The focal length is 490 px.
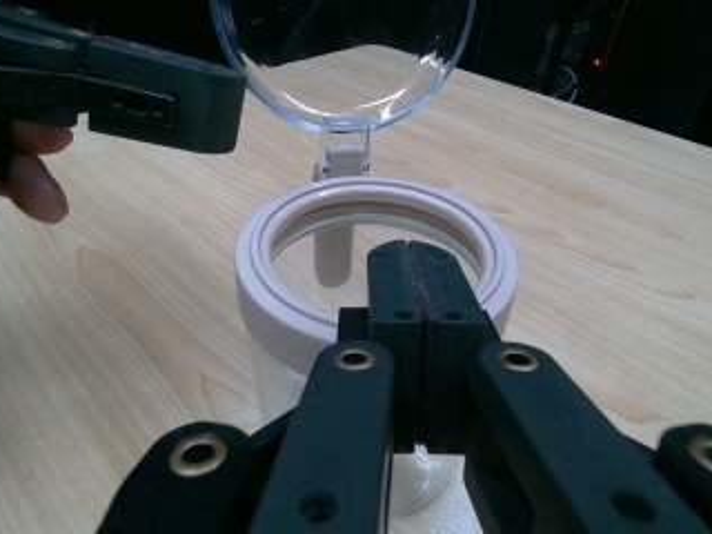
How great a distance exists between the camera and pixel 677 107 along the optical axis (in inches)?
51.49

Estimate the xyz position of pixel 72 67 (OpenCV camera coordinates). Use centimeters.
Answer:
(-7.4, -5.2, 12.7)

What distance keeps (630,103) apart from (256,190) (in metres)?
1.518

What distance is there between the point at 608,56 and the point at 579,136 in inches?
54.20

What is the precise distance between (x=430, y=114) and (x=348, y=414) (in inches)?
16.96

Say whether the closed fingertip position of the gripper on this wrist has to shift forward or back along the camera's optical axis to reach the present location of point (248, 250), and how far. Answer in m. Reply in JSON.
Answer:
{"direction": "forward", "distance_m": 0.024}

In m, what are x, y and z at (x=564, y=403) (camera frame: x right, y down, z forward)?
(0.027, 0.018, 0.063)

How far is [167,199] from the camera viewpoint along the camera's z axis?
0.322 metres

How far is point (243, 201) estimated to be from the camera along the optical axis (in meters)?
0.324

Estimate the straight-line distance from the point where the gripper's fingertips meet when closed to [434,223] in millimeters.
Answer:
56

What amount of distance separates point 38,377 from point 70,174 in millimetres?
186

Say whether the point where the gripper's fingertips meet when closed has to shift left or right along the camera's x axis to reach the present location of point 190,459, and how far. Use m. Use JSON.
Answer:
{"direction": "left", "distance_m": 0.031}

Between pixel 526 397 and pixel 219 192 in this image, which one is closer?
pixel 526 397

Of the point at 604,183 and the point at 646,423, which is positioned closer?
the point at 646,423

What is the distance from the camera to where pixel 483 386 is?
71 mm

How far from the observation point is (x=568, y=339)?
9.35 inches

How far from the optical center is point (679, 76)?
1290mm

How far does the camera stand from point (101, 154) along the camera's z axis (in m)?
0.368

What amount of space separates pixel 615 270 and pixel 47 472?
0.295 m

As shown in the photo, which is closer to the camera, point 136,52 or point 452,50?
point 136,52

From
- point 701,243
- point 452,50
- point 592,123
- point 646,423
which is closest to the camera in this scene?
point 452,50

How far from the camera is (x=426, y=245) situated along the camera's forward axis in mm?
119

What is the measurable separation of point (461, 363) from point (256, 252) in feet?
0.242

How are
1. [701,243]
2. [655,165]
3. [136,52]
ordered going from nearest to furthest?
[136,52] → [701,243] → [655,165]

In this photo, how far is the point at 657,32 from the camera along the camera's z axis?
1335 mm

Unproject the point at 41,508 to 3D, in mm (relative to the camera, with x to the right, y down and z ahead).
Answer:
(-108, 83, 167)

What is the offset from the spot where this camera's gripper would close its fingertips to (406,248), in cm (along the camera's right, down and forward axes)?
(0.1, -1.1, 0.8)
